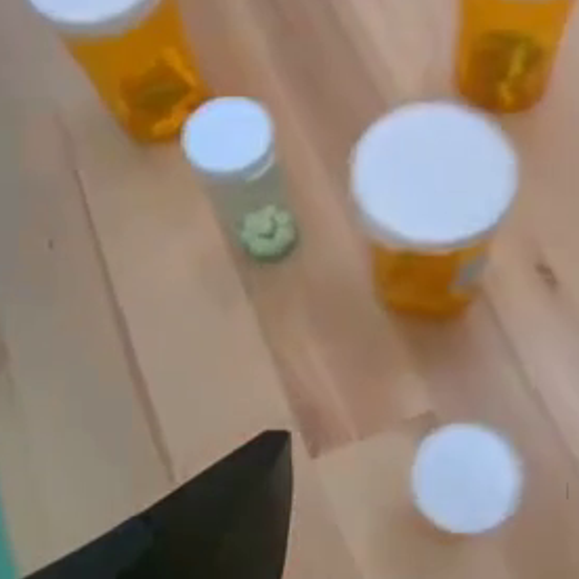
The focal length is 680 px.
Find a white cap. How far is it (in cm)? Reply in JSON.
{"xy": [435, 158], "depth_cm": 18.2}
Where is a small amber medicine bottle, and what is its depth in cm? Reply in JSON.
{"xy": [103, 1], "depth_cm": 20.5}
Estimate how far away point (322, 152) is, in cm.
26.3
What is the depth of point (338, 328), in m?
0.238
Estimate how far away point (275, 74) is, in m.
0.277
